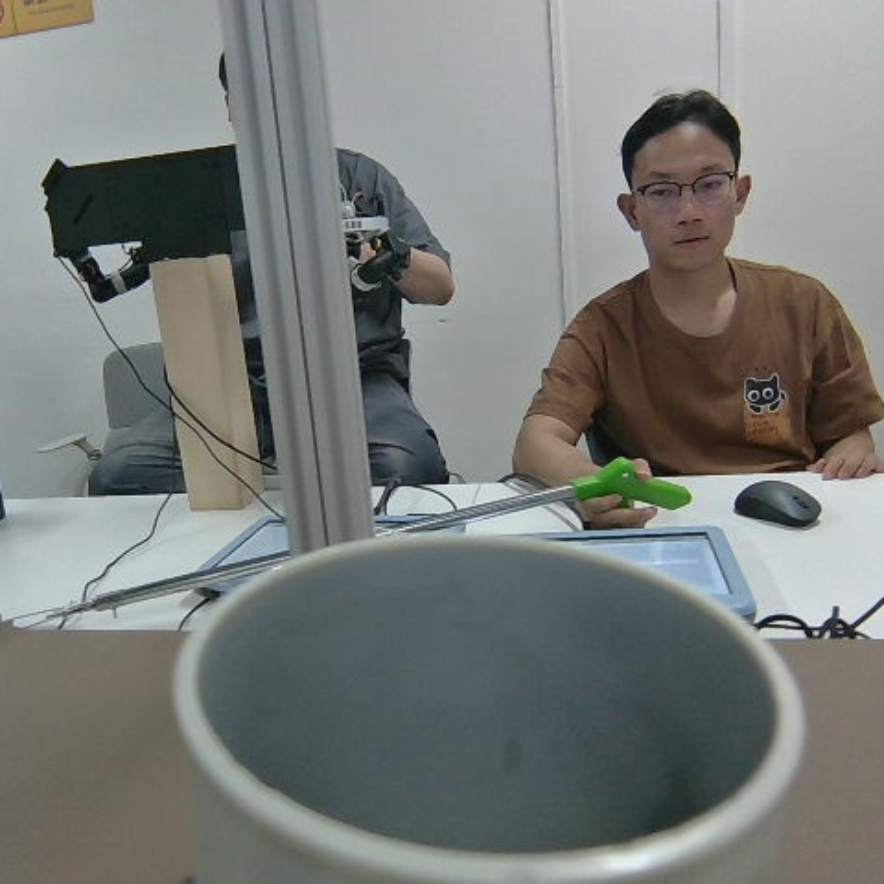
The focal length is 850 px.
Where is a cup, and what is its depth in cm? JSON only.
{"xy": [442, 708], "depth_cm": 15.9}
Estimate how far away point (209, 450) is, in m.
1.337
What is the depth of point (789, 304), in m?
1.395
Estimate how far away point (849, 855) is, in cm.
40.6
